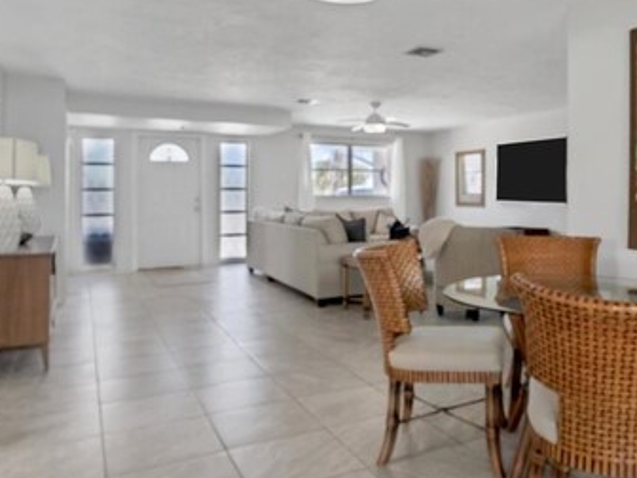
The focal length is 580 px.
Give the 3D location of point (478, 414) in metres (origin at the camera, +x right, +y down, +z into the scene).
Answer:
(0.84, 0.90, 2.97)

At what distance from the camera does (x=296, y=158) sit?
31.7 feet

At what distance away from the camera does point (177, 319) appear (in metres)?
5.59

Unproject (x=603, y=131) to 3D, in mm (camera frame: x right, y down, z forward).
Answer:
(1639, -614, 3079)

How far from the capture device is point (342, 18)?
395 cm

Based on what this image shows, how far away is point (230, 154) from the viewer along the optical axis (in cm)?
941

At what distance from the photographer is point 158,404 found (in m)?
3.43

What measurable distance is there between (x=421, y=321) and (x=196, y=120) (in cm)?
433

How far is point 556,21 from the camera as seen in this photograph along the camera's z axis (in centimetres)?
371

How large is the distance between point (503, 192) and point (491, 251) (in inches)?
153

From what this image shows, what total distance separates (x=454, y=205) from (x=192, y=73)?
5.63 meters

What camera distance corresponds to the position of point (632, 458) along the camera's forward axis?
1.47 m

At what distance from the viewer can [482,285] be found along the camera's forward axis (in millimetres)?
2685

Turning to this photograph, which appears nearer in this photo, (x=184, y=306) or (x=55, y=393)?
(x=55, y=393)

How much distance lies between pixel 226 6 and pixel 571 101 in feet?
7.43

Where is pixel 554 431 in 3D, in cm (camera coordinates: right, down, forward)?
(69, 56, 164)

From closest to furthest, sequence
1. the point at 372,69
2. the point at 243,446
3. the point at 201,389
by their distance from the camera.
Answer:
1. the point at 243,446
2. the point at 201,389
3. the point at 372,69

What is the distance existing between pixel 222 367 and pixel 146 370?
0.47m

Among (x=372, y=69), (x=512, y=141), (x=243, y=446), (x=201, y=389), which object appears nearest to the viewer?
(x=243, y=446)

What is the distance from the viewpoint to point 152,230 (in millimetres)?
9081

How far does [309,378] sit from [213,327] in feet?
5.63

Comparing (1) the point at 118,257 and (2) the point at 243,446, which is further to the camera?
(1) the point at 118,257

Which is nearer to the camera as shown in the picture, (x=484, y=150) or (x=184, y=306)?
(x=184, y=306)
